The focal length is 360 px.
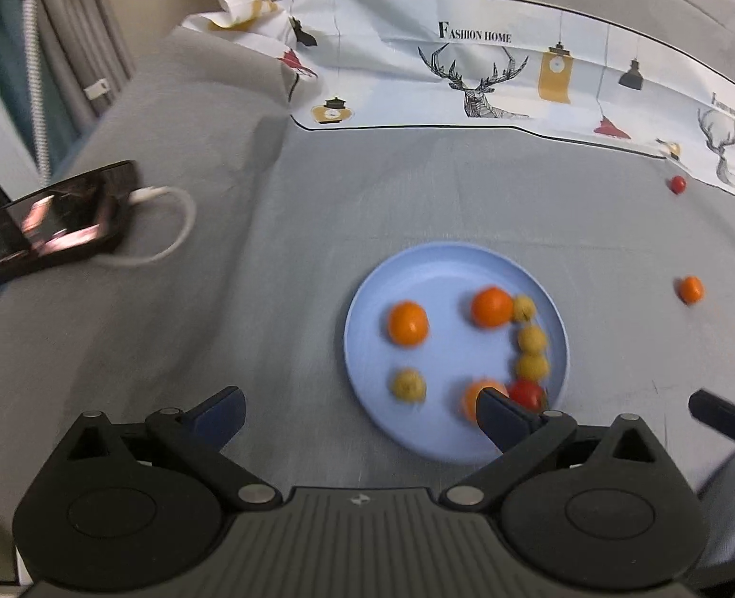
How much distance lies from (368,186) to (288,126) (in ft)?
0.52

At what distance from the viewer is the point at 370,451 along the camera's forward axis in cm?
25.6

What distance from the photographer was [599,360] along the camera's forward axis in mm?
288

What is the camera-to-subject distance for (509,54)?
448mm

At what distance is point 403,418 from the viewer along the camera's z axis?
26.3 centimetres

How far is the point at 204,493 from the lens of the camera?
56 mm

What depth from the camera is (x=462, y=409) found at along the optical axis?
25.8cm

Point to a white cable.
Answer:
[190, 210]

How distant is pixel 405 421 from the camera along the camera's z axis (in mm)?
261

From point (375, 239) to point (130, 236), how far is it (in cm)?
23.5

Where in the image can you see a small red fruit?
(677, 184)

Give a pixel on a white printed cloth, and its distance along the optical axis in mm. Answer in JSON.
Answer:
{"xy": [493, 76], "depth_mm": 485}

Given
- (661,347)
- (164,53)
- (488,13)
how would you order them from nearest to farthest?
1. (164,53)
2. (661,347)
3. (488,13)

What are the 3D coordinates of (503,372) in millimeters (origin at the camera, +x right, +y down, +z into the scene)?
(116, 62, 283)

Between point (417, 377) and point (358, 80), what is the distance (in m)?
0.47

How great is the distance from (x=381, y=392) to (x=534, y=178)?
1.102 feet

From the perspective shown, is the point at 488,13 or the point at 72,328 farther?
the point at 488,13

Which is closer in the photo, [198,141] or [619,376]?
[198,141]

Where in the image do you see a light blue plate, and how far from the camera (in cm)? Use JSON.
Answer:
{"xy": [450, 267], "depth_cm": 32.8}

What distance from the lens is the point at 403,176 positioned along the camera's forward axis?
1.336 ft

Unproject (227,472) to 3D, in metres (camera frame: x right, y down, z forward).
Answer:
(-0.030, 0.037, 0.065)

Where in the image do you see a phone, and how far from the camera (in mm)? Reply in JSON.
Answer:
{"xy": [63, 219], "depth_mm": 168}
